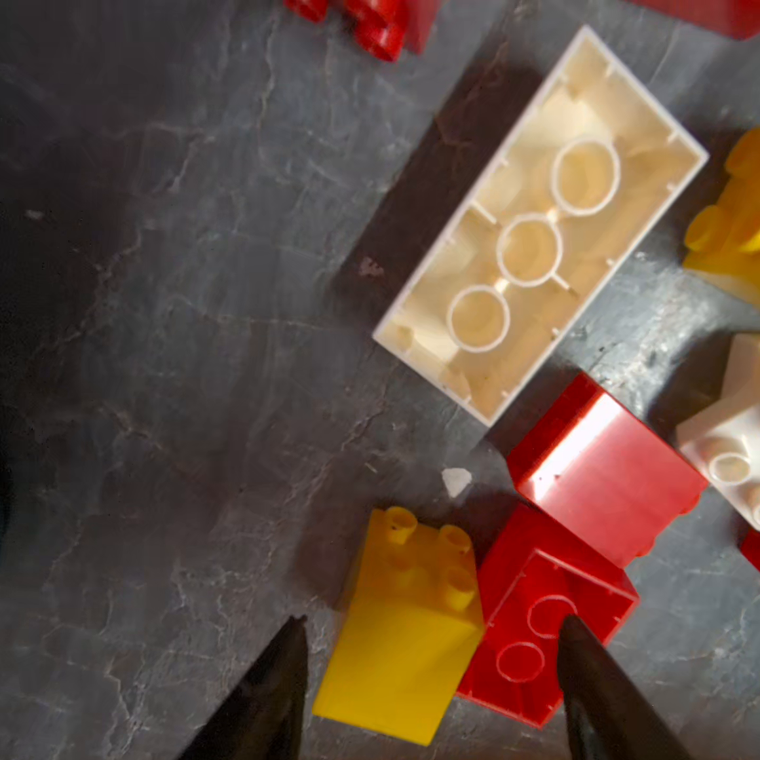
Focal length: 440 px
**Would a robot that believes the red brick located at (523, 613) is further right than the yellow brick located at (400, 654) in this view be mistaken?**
no

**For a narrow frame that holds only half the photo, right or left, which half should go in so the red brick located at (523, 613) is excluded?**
left

